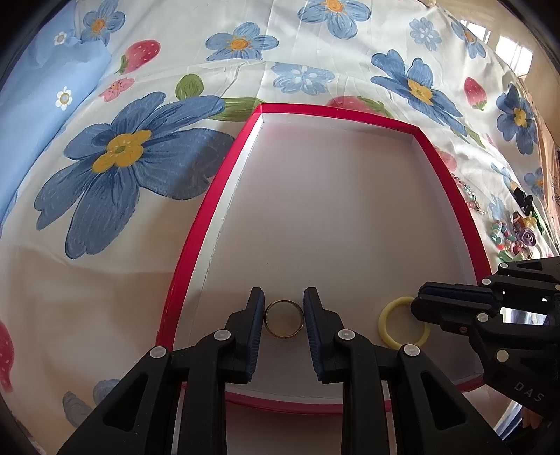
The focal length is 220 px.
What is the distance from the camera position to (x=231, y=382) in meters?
0.066

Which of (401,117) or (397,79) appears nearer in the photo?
(401,117)

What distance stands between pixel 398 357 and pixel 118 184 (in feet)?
0.814

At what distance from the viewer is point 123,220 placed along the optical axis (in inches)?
5.59

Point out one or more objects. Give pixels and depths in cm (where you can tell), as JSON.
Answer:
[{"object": "gold ring", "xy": [284, 318]}, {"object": "red box", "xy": [210, 196], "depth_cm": 14.2}]

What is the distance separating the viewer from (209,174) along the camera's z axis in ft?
0.590

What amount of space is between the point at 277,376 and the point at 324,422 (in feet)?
0.130

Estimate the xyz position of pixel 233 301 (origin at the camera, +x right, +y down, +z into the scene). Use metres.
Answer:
(-0.030, 0.038, 0.125)

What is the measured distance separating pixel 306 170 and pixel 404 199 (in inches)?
3.87

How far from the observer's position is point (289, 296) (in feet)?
0.424

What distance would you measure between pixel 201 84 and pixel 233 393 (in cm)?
38.8

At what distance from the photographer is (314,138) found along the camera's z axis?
0.224 metres

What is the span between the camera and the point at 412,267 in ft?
0.460

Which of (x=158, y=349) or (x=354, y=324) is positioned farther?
(x=354, y=324)

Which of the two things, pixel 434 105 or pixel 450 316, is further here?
pixel 434 105

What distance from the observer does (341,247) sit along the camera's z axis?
150mm

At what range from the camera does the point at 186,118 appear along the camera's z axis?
21.8 cm

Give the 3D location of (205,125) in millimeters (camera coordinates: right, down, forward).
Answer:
(-90, -132, 213)
